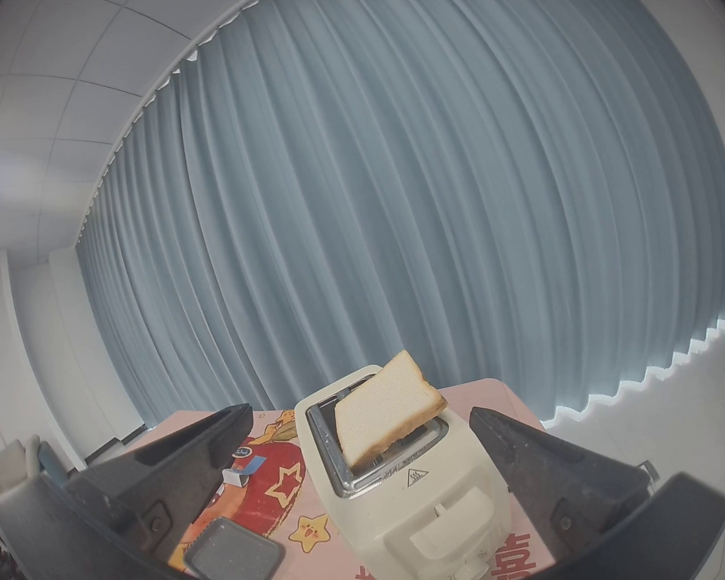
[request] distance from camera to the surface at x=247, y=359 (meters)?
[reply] 1.202 m.
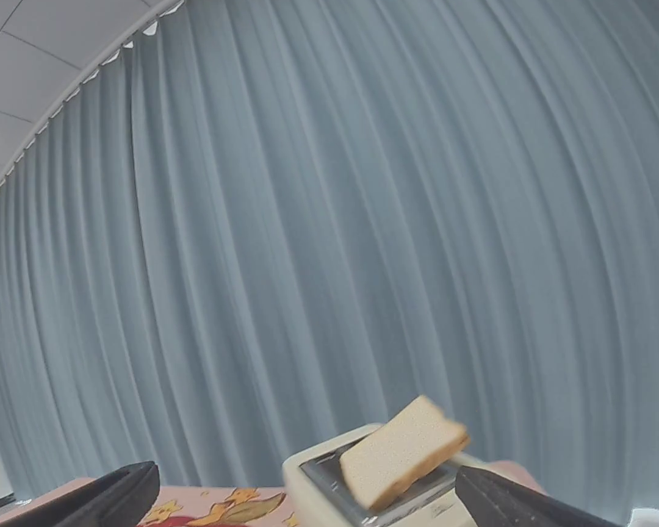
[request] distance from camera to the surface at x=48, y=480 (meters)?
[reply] 1.498 m.
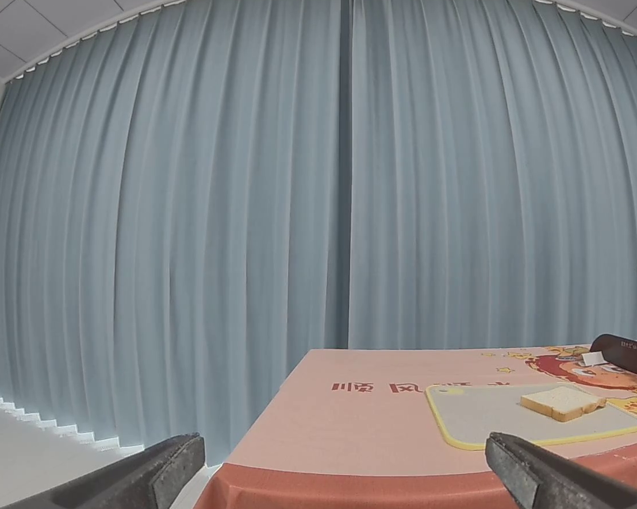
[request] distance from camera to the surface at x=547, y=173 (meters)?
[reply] 1.238 m.
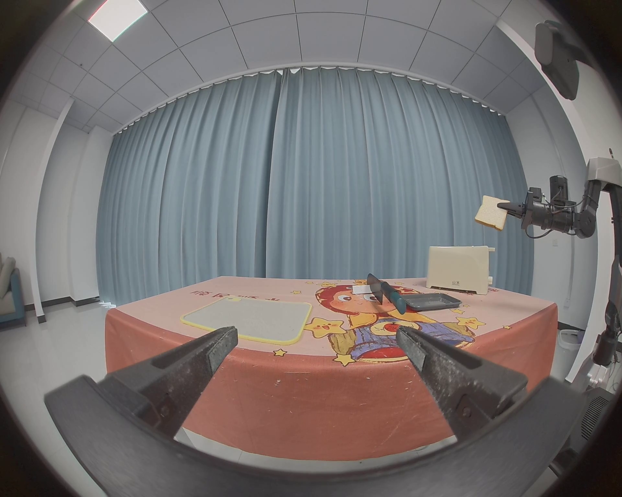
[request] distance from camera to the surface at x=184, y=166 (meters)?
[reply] 1.348 m.
